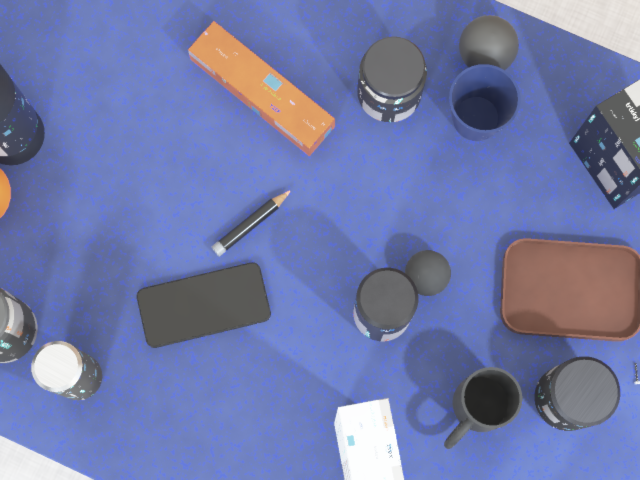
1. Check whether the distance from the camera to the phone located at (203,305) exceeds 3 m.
No
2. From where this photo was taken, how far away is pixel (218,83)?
Depth: 1.52 m.
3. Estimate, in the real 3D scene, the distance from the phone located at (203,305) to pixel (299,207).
Straight line: 0.16 m.
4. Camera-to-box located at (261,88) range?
Around 1.48 m.
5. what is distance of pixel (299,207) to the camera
That's 1.49 m.
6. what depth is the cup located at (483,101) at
Looks like 1.51 m.
